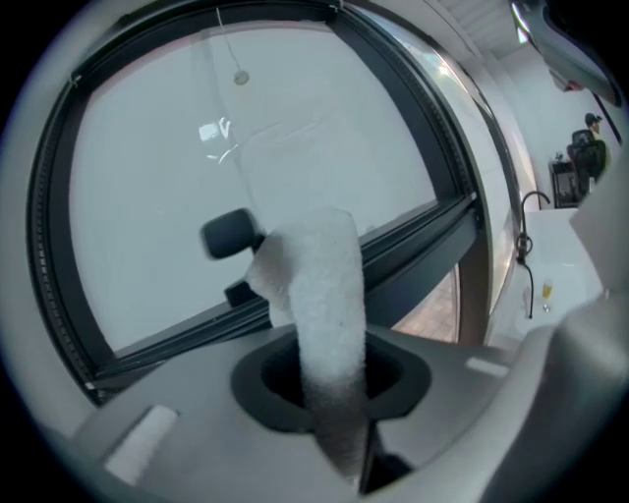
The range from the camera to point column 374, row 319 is 131mm.
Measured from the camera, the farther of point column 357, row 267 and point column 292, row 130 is point column 292, row 130.
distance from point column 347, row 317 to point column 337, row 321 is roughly 6mm
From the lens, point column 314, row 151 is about 188mm away.
